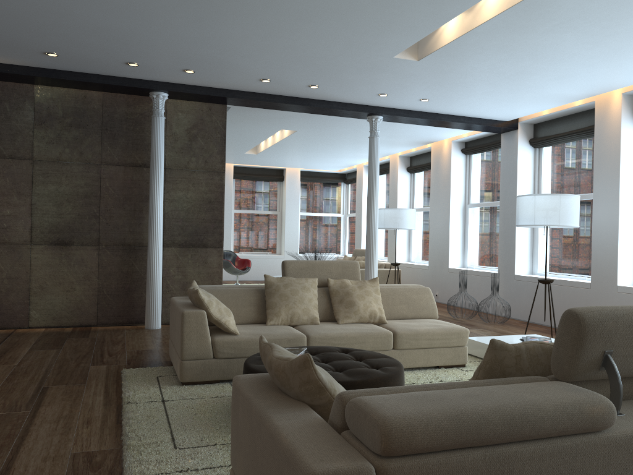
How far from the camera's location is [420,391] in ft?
5.76

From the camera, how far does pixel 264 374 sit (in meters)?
2.28

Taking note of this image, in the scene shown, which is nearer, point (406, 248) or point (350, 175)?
point (406, 248)

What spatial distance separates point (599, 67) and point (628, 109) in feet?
4.44

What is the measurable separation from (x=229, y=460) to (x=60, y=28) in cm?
415

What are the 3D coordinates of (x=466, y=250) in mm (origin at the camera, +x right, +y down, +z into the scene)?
(2759, 233, 10088)

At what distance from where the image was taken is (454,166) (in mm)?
10067

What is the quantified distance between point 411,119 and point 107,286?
15.3ft

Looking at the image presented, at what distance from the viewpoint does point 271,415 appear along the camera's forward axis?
176 cm

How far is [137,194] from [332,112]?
111 inches

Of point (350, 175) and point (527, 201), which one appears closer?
point (527, 201)

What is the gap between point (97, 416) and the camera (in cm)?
346

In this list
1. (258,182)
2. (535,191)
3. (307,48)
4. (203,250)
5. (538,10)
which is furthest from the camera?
(258,182)

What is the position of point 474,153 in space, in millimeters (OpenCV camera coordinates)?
(2831, -1512, 9825)

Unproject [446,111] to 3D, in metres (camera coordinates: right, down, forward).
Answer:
(1.84, -1.78, 7.77)

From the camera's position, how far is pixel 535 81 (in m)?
6.24

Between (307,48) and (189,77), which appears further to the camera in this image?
(189,77)

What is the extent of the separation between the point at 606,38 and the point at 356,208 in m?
9.31

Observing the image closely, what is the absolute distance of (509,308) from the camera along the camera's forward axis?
8.45 m

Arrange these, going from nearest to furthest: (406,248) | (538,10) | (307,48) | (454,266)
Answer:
(538,10), (307,48), (454,266), (406,248)

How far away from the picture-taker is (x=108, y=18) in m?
4.70

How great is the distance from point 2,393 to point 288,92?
464cm

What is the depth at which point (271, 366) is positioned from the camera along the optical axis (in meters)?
1.98
